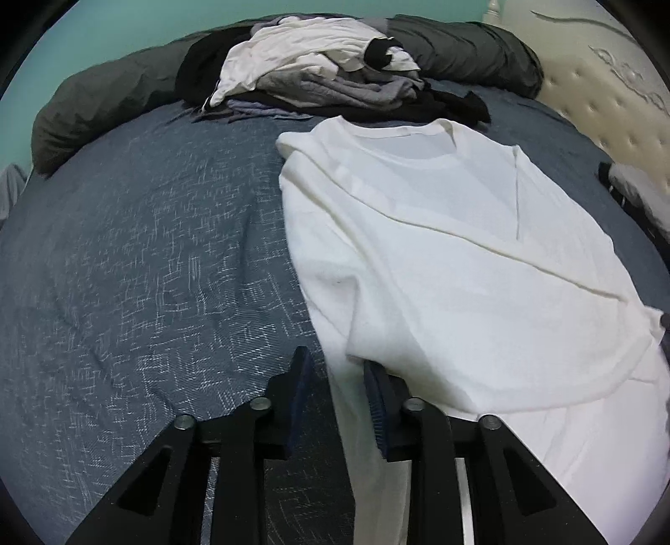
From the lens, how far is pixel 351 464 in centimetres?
10.7

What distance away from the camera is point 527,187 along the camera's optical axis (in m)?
0.25

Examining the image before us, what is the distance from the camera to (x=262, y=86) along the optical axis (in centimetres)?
30.4

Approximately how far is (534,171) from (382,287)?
35.1 centimetres

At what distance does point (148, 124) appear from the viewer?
1.119ft

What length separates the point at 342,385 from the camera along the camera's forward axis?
123 mm

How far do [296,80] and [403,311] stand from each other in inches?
13.99

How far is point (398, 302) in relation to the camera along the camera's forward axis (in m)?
0.14

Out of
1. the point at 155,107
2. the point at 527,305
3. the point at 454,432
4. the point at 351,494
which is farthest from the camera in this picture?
the point at 155,107

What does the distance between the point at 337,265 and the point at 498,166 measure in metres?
0.29

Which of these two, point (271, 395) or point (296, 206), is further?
point (296, 206)

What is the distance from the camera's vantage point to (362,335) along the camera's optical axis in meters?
0.13

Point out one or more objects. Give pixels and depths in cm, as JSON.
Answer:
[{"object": "blue bedspread", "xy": [147, 260], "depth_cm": 16.9}]

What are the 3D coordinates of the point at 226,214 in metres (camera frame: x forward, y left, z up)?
(0.197, 0.091, 0.061)

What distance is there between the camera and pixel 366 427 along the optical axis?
11.4 centimetres

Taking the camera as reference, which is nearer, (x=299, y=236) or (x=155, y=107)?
(x=299, y=236)

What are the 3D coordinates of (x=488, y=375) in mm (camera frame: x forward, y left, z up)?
(128, -90, -52)

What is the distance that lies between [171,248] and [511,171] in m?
0.40
